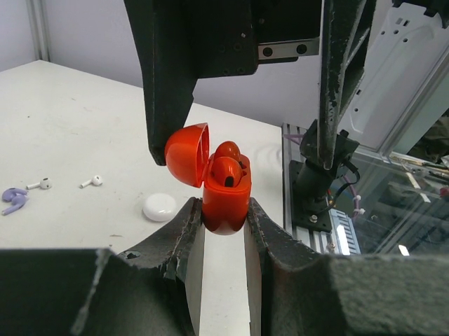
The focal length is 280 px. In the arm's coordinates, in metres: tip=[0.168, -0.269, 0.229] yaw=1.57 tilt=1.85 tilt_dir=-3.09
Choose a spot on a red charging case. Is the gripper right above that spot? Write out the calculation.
Red charging case: at (189, 162)
Spot straight below the gripper: (225, 203)
Gap right in the picture ≈ -0.022 m
Gap up in the picture ≈ -0.021 m (measured parallel to the ground, though from here the point appears above the landing spot)
Picture right, in the arm's axes = (cos(yaw), sin(yaw)) = (cos(1.57), sin(1.57)) = (0.001, 1.000)
Picture up, in the arm's axes = (-sin(yaw), cos(yaw)) = (-1.000, 0.001)
Move = gap right × picture right + gap up × picture up = -0.022 × (0.001, 1.000) + (-0.021) × (-1.000, 0.001) = (0.021, -0.022) m
Target = tip + move = (0.168, -0.269) + (0.021, -0.022) = (0.189, -0.291) m
Length of the move = √(0.021² + (-0.022)²) = 0.030 m
Lined up (within 0.02 m)? 0.030 ≥ 0.02, so no
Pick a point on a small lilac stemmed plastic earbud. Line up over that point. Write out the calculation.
Small lilac stemmed plastic earbud: at (15, 195)
Spot straight below the gripper: (225, 203)
Gap right in the picture ≈ -0.252 m
Gap up in the picture ≈ 0.168 m
Picture right, in the arm's axes = (cos(yaw), sin(yaw)) = (cos(1.57), sin(1.57)) = (0.001, 1.000)
Picture up, in the arm's axes = (-sin(yaw), cos(yaw)) = (-1.000, 0.001)
Move = gap right × picture right + gap up × picture up = -0.252 × (0.001, 1.000) + 0.168 × (-1.000, 0.001) = (-0.168, -0.252) m
Target = tip + move = (0.168, -0.269) + (-0.168, -0.252) = (0.000, -0.521) m
Length of the move = √((-0.168)² + (-0.252)²) = 0.303 m
Lined up before moving (within 0.02 m)? 0.303 ≥ 0.02, so no
